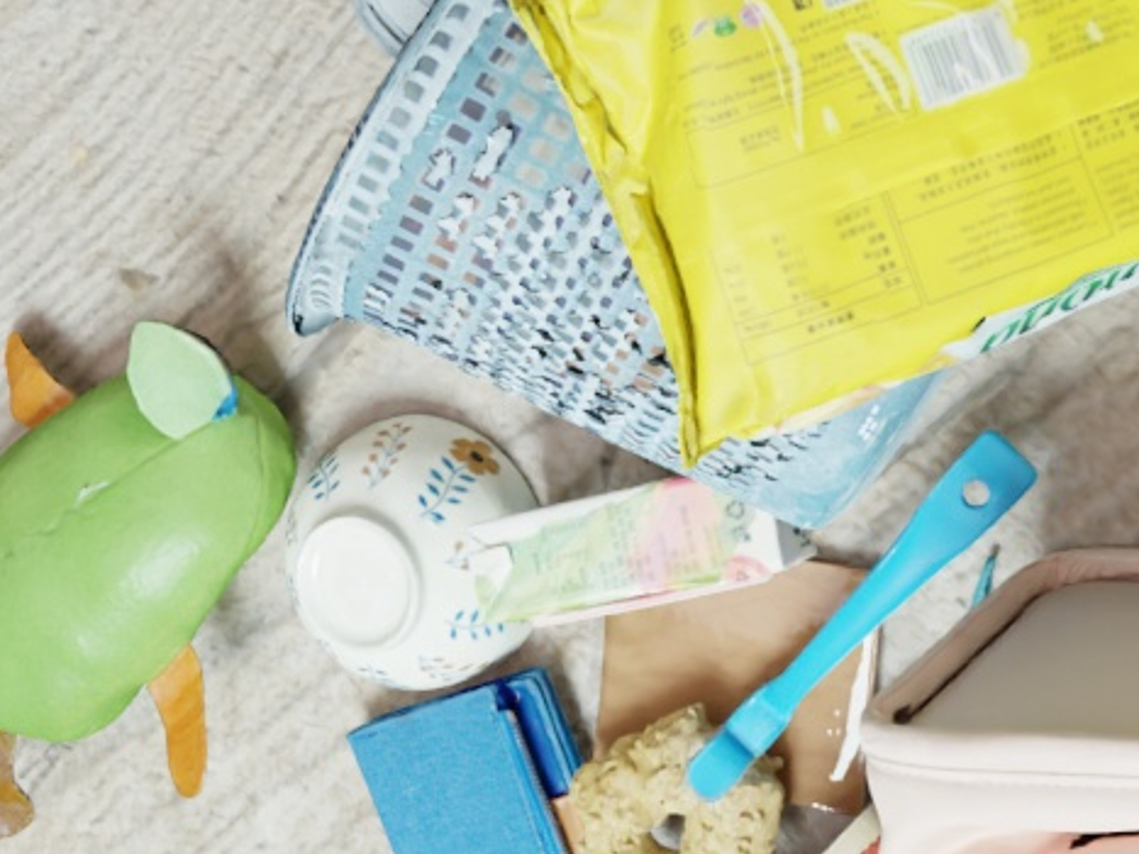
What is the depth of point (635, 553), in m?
0.83
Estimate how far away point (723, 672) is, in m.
0.87
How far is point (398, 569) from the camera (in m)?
0.88
